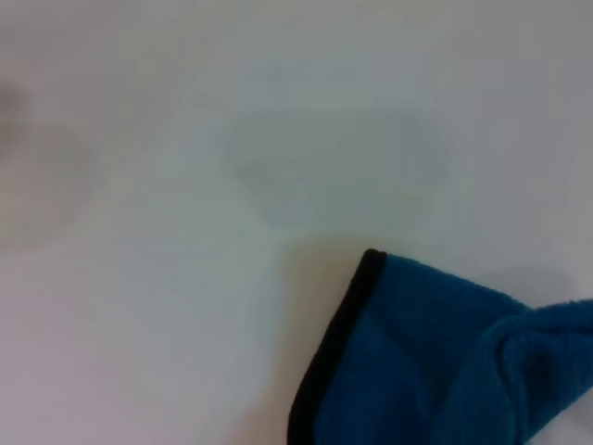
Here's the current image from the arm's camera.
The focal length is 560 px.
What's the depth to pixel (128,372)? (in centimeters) Approximately 21.6 centimeters
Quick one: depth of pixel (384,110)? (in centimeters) Approximately 25.1 centimeters
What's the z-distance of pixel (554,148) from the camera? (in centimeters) Approximately 23.5 centimeters
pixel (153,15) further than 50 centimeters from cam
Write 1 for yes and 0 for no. 0
